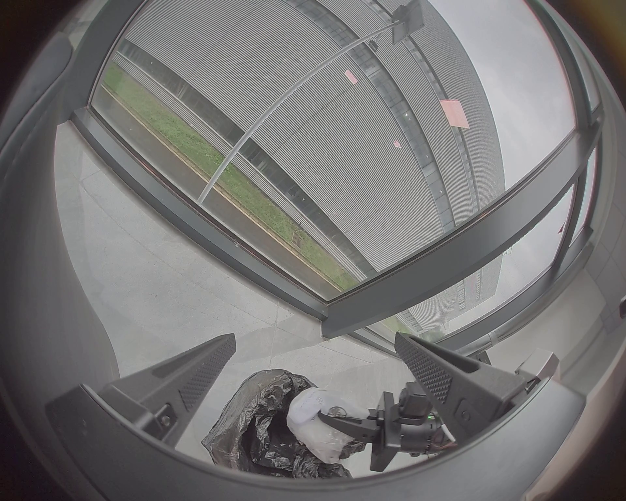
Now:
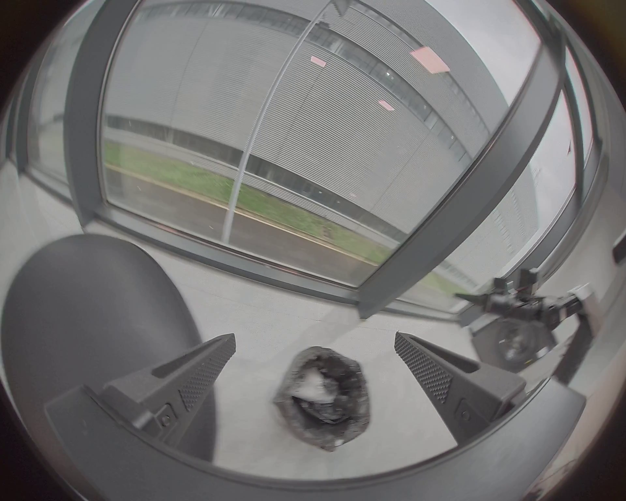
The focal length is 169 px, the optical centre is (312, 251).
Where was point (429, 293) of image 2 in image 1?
[391, 328]
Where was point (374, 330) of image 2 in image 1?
[335, 353]
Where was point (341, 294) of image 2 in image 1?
[311, 304]
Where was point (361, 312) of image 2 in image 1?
[324, 330]
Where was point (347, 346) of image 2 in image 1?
[304, 366]
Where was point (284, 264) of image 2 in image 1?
[257, 249]
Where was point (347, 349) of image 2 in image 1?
[304, 369]
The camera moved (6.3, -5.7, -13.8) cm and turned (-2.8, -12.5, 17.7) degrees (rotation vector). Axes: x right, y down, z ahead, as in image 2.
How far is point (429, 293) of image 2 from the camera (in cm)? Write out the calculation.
In image 1: (391, 328)
Lens distortion: too large to triangulate
Depth ≈ 104.5 cm
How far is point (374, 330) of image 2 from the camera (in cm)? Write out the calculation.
In image 1: (335, 353)
Lens distortion: too large to triangulate
Depth ≈ 83.9 cm
